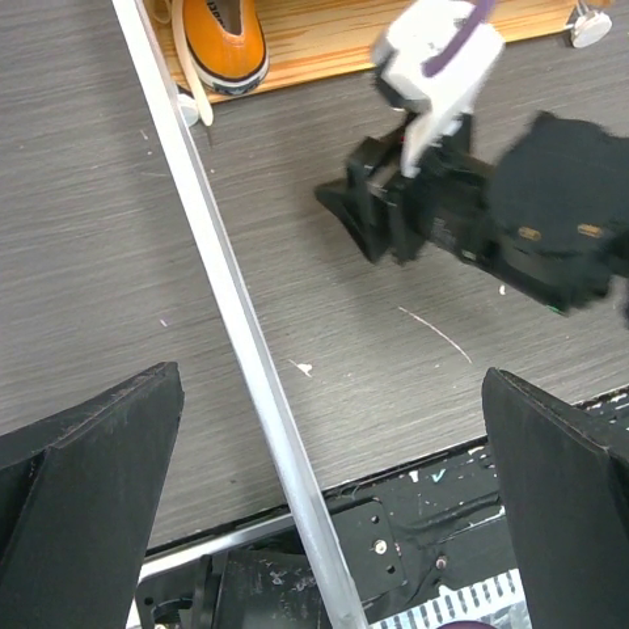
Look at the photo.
**Question:** Left or right of the gripper: the shelf board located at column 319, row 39? Answer in a sentence.
**Answer:** For the shelf board, it's left.

**Question:** For alignment with the orange shoe located at column 223, row 32, what lateral step should the arm take? Report lengths in m. Tell me briefly.
**Answer:** 0.085 metres left or so.

**Question:** Project the fingertip-to-orange shoe located at column 223, row 32 vector onto the approach axis: how long is it? Report lengths in m. Tell me briefly.
**Answer:** About 0.324 metres.

**Question:** Along the gripper's pointing direction, how far is the fingertip plane from the shelf board? Report lengths in m. Answer in a sentence.
**Answer:** I'd say 0.403 metres.

